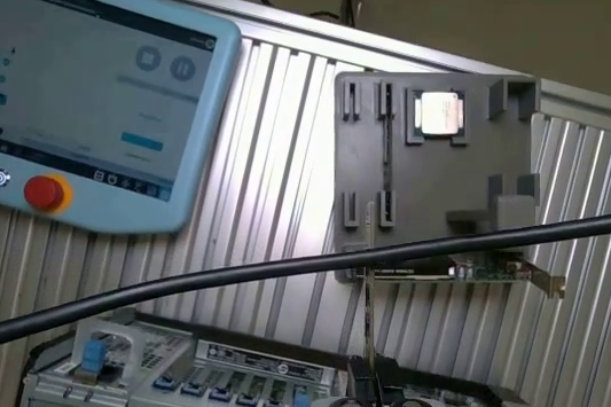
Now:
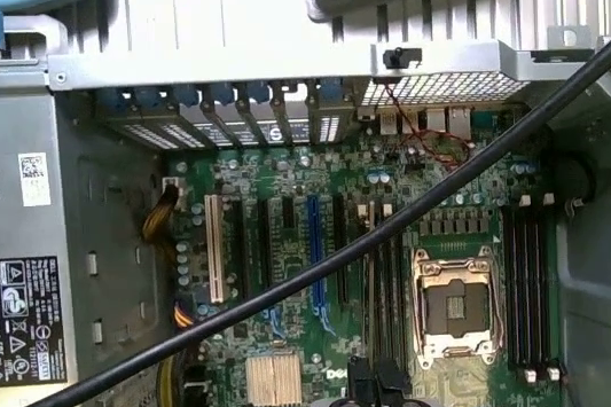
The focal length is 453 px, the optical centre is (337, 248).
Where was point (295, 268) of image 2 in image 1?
out of view
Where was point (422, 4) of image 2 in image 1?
[428, 290]
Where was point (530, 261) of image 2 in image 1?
out of view
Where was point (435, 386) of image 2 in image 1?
out of view
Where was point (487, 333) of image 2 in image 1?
out of view
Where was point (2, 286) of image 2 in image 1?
out of view
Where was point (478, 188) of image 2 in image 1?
out of view
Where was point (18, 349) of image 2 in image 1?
out of view
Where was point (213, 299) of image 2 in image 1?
out of view
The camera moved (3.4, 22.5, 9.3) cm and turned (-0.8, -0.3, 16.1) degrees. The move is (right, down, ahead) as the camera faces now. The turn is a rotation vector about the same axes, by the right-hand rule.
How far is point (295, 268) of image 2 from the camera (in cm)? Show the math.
In image 1: out of view, so can't triangulate
Depth ≈ 37.8 cm
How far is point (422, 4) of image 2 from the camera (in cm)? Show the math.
In image 1: (428, 290)
Lens distortion: small
With the camera's turn undone = (428, 290) rotated by (0.8, 0.3, -16.1) degrees = (438, 257)
Disparity in y = 257 - 4 = 253 px
Pixels from centre = 257 - 248 = 9 px
Depth = (focal length × move down - pixels from centre × move ahead) / disparity = (453 × 22.5 - 9 × 9.3) / 253 = (10192.5 - 83.7) / 253 = 10108.8 / 253 = 40.0 cm
